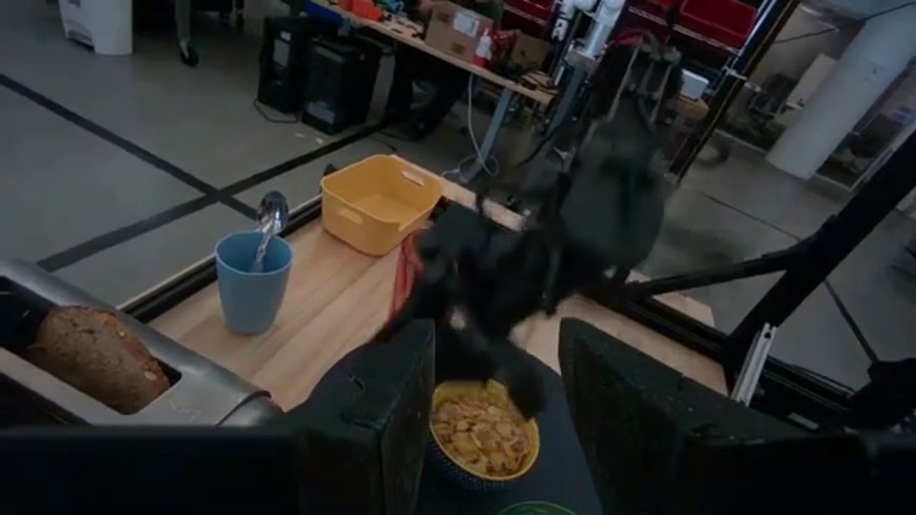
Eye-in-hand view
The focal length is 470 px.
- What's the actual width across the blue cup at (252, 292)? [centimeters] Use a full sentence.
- Side to side, the width of the blue cup at (252, 292) is about 6.8 cm.
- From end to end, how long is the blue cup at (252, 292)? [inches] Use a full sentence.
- Judging from the image, the blue cup at (252, 292) is about 4.6 in long.
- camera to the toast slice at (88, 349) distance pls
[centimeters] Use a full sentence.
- Looking through the camera, the toast slice at (88, 349) is about 26.3 cm away.
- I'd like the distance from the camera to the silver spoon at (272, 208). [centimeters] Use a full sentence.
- The estimated depth of the silver spoon at (272, 208) from the camera is 50.9 cm.
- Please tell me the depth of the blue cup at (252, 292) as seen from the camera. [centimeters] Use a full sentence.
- The range from the camera to the blue cup at (252, 292) is 48.8 cm.
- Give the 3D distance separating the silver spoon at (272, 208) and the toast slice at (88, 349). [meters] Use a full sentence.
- In the real scene, the silver spoon at (272, 208) and the toast slice at (88, 349) are separated by 0.269 m, point to point.
